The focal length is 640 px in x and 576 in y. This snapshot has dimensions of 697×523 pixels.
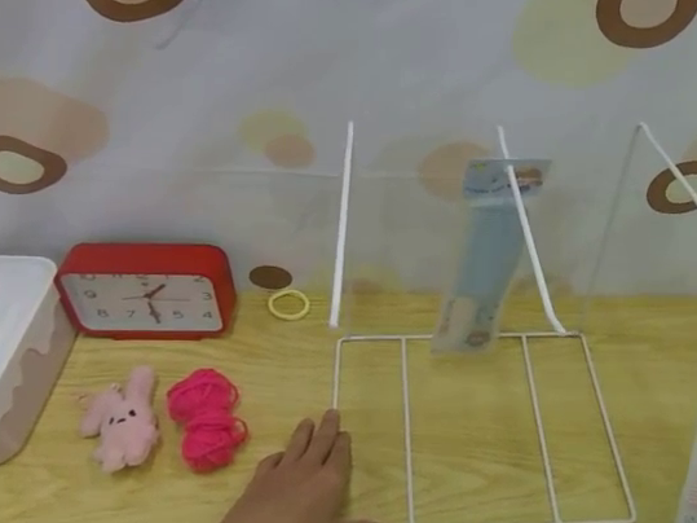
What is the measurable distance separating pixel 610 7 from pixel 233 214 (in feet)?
1.261

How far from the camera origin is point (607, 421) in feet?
1.882

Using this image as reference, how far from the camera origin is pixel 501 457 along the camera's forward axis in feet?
1.855

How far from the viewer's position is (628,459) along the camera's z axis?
568 millimetres

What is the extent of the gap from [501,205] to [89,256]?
1.312 feet

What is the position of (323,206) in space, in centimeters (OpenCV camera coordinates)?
(-2.2, -5.8, 61.3)

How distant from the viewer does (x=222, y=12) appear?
46.0 centimetres

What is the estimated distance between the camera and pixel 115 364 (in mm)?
663

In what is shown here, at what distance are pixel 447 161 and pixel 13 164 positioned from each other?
1.181ft

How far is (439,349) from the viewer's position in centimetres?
60.3

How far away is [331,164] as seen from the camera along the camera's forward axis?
1.857 feet

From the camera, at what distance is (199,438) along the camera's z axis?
56.7 centimetres

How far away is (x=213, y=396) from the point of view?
1.923 feet

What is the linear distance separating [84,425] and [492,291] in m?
0.375

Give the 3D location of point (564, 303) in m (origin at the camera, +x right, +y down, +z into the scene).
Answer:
(0.225, 0.049, 0.646)

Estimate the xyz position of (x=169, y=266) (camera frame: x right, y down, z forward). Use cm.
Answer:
(-16.4, 0.4, 63.5)

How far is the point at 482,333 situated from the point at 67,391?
38.4 cm
